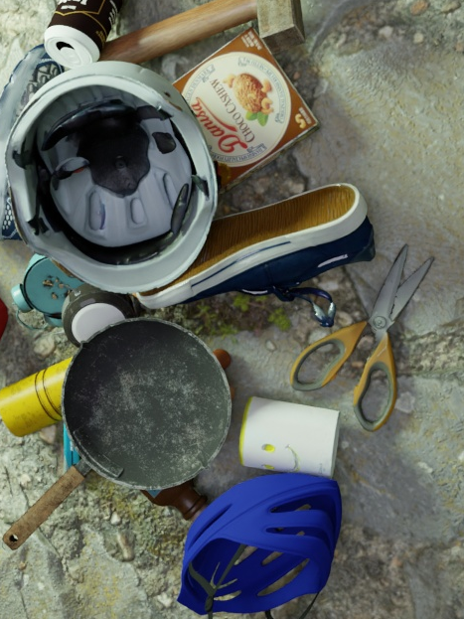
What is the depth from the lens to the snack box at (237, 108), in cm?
109.7
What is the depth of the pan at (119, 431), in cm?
109.2
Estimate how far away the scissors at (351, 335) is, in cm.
106.6
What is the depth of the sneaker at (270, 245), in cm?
108.2
